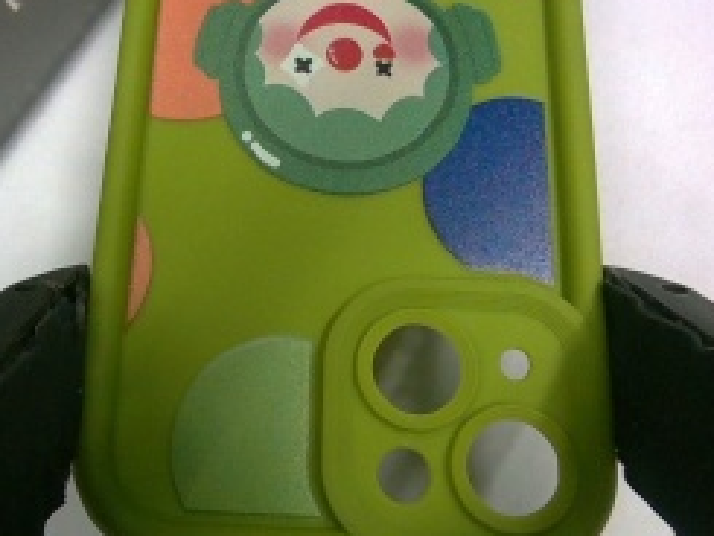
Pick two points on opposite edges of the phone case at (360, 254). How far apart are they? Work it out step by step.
Actual size ≈ 6.9 cm
Edge pixels: (97, 254), (598, 254)
Apparent size = 598 - 97 = 501 px
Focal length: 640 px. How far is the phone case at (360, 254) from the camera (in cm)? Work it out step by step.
Distance from the camera = focal length × actual size / apparent size = 640 × 6.9 / 501 = 8.8 cm
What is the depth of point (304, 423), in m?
0.083
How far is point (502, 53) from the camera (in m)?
0.094
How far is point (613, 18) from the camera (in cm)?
14.4
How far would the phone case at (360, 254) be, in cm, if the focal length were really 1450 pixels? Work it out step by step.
Distance from the camera = focal length × actual size / apparent size = 1450 × 6.9 / 501 = 20.0 cm
